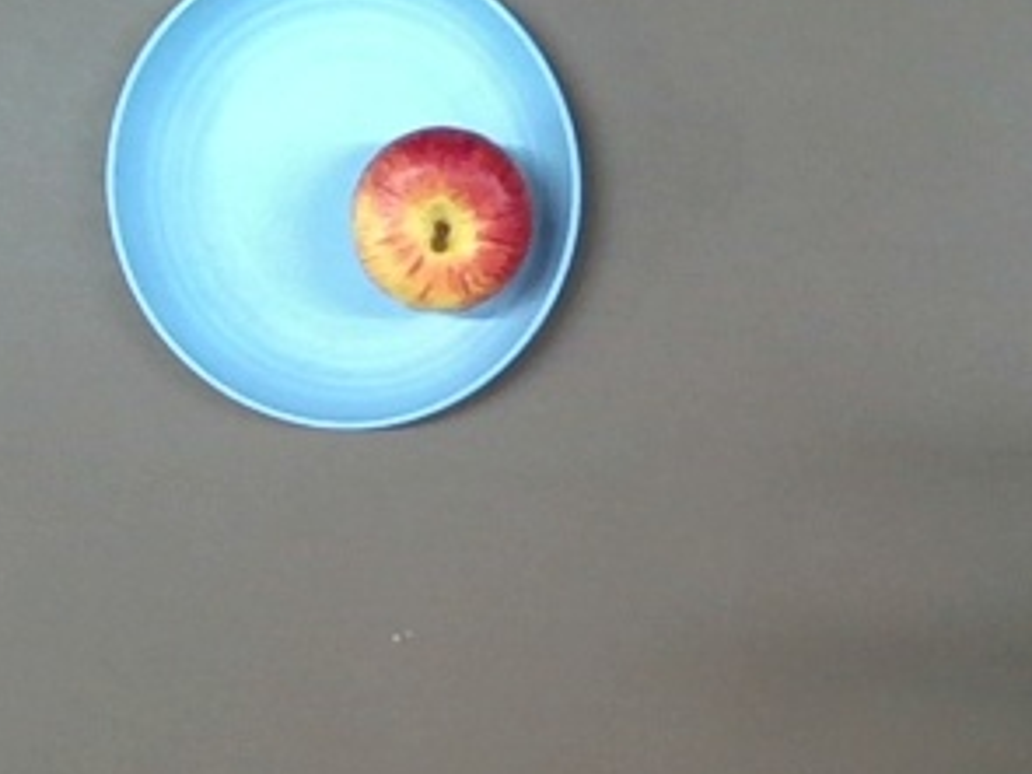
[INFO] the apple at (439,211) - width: 69 millimeters.
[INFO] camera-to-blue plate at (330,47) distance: 570 millimeters.
